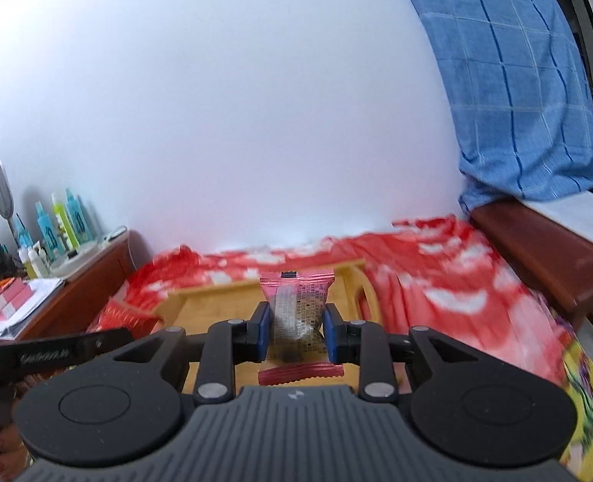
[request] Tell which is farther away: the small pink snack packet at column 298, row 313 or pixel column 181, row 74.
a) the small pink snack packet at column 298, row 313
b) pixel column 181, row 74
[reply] b) pixel column 181, row 74
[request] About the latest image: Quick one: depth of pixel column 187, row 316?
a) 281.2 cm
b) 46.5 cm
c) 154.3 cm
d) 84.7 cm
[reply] b) 46.5 cm
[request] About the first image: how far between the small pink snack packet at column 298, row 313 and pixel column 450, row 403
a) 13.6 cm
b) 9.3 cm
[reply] b) 9.3 cm
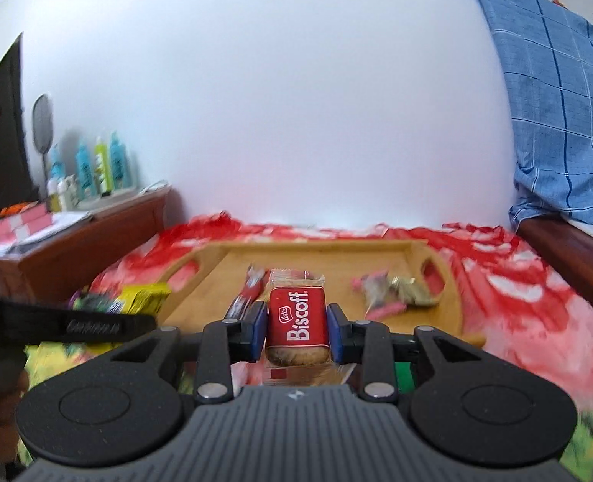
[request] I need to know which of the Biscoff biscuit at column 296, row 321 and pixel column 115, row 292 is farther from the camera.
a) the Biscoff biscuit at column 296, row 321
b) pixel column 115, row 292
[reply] b) pixel column 115, row 292
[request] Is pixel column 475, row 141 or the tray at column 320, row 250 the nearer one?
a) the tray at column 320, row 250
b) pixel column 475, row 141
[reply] a) the tray at column 320, row 250
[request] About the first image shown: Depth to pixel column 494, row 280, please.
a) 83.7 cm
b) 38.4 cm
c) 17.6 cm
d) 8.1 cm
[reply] b) 38.4 cm
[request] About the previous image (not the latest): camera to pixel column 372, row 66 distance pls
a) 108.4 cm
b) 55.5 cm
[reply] b) 55.5 cm
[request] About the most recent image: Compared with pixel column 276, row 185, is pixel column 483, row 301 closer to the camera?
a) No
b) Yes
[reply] b) Yes
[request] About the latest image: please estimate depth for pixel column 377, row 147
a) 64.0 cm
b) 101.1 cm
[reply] a) 64.0 cm
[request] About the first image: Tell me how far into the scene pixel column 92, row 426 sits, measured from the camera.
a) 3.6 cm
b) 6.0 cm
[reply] a) 3.6 cm
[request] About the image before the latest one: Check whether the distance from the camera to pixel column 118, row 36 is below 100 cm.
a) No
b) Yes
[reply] b) Yes
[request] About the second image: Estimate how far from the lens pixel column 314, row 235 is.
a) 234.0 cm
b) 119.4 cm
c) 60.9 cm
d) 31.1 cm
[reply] c) 60.9 cm
